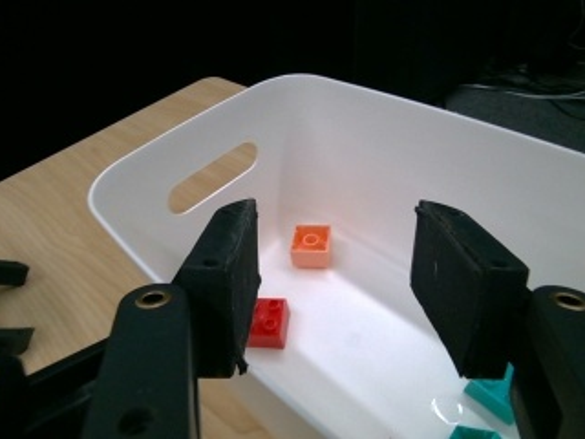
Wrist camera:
1. How far is the spot at pixel 362,297 from where the picture was taken, in centimeters? Tell me briefly.
Close to 31.9 cm.
2. Could you tell me how far apart the spot at pixel 569,218 and the spot at pixel 24,236 really are, in centimeters? Answer in a sentence.
My estimate is 49.2 cm.
3. Which one is more in the foreground, the spot at pixel 372,94 or the spot at pixel 94,242? Tell me briefly.
The spot at pixel 372,94, I think.
4. How much extra distance from the camera does the spot at pixel 523,64 have compared with the spot at pixel 24,236, in centimeters? Answer in a sentence.
My estimate is 138.7 cm.
